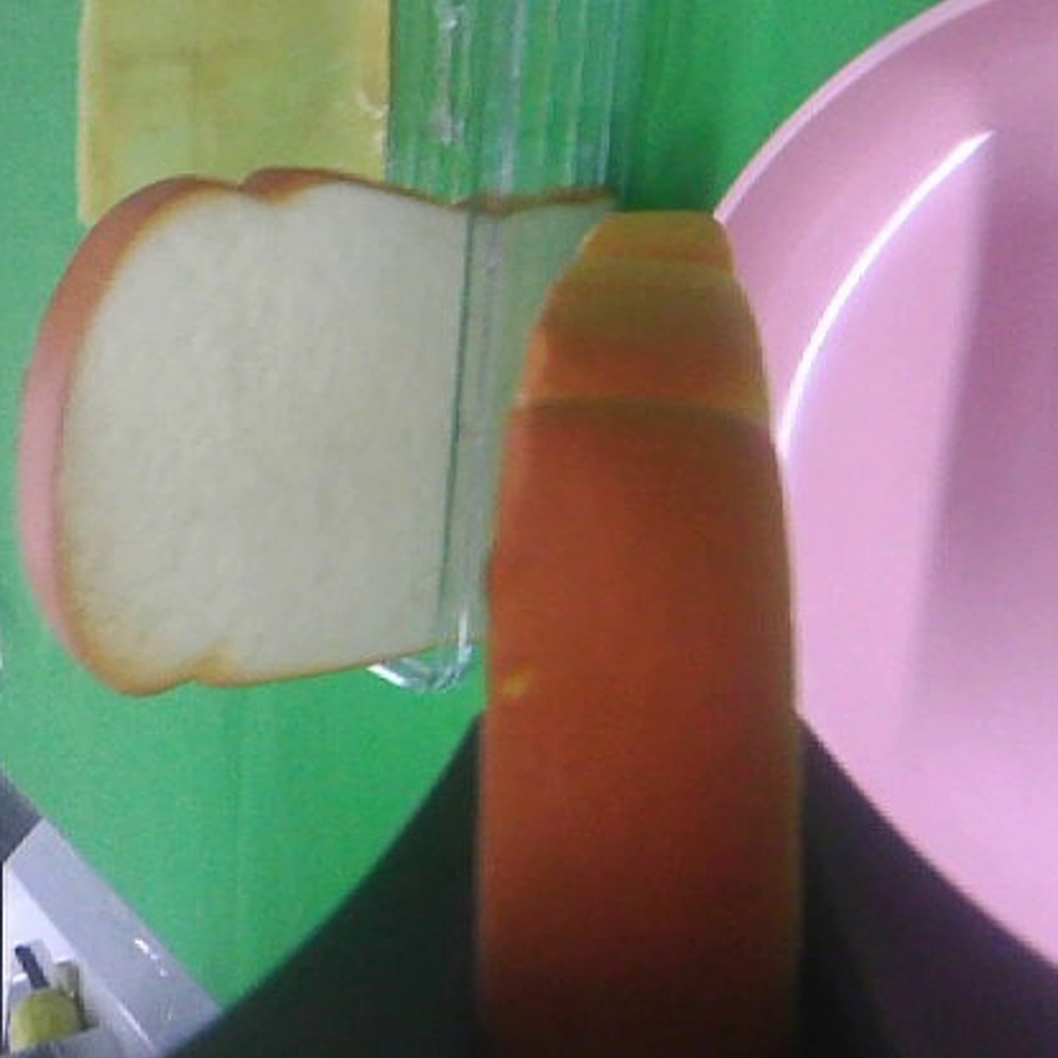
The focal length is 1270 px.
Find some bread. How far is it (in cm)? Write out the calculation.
Pixel: (238, 406)
Opposite edges: (282, 677), (324, 174)
Span in the image = sqrt((324 - 282)^2 + (677 - 174)^2) = 505 px
Physical span ≈ 10.0 cm
Depth = focal length * physical span / span in the image = 1270 * 10.0 / 505 = 25.1 cm
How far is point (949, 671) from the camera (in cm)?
24.1
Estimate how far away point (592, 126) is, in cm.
30.4
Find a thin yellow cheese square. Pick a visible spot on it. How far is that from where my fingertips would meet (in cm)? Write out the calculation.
Where the fingertips would meet: pixel (605, 795), depth ≈ 12.0 cm
Thin yellow cheese square: pixel (233, 49), depth ≈ 34.5 cm
Ahead = object depth - fingertip depth = 34.5 - 12.0 = 22.5 cm
Right of the fingertips ≈ -10.0 cm
Down from the fingertips ≈ -14.3 cm
Straight-line distance = sqrt(ahead^2 + right^2 + down^2) = sqrt(22.5^2 + (-10.0)^2 + (-14.3)^2) = 28.5 cm
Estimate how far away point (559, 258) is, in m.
0.284
